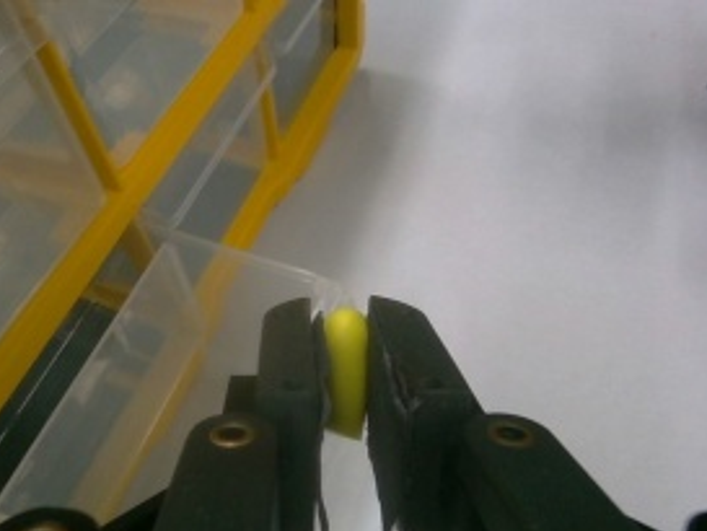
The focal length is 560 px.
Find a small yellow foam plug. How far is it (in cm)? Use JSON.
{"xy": [343, 325], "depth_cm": 9.1}
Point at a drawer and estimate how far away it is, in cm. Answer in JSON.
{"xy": [138, 45], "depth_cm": 20.5}
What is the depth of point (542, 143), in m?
0.36
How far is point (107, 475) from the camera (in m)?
0.24
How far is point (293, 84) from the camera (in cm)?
34.9
